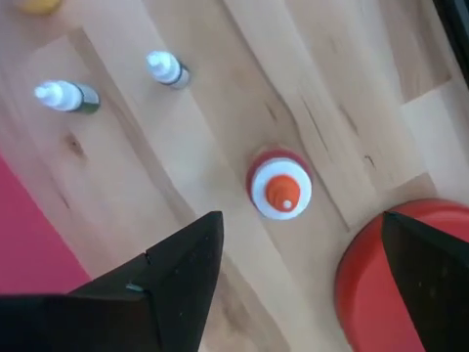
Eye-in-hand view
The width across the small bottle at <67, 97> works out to 0.017 metres.
